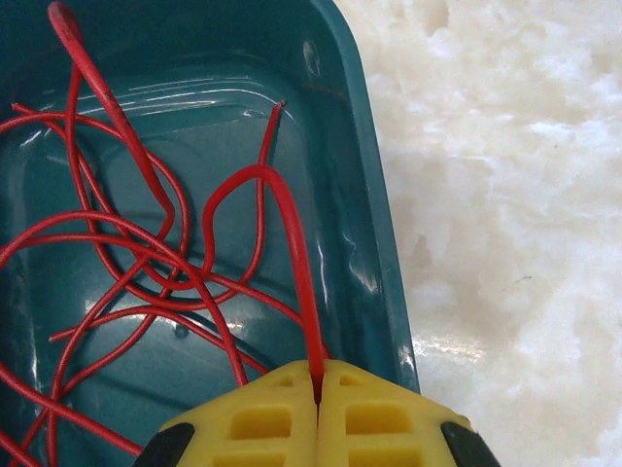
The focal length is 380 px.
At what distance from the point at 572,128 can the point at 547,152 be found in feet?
0.05

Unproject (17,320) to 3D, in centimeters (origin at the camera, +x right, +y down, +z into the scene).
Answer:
(-12.4, 3.5, 16.0)

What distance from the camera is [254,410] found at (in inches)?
2.79

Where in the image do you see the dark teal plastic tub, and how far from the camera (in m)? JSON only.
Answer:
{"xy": [364, 215], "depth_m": 0.113}

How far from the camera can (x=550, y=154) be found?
173 millimetres

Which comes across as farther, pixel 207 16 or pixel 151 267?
pixel 151 267

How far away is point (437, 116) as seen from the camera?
17.5 cm

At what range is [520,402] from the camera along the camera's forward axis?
0.539 ft

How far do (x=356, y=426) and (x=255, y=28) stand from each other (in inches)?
5.24

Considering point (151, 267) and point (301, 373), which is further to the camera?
point (151, 267)

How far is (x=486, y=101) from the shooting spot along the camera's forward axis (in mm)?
175

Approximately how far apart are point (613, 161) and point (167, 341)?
21.5 centimetres

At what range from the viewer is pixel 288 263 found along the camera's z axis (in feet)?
0.54

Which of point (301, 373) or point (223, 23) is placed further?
point (223, 23)

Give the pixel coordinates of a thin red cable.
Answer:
(302,282)

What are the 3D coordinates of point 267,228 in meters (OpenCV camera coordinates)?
(-0.019, -0.004, 0.167)

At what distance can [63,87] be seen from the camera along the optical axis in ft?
0.52

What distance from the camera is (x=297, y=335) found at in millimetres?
163

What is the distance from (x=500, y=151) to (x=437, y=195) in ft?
0.12
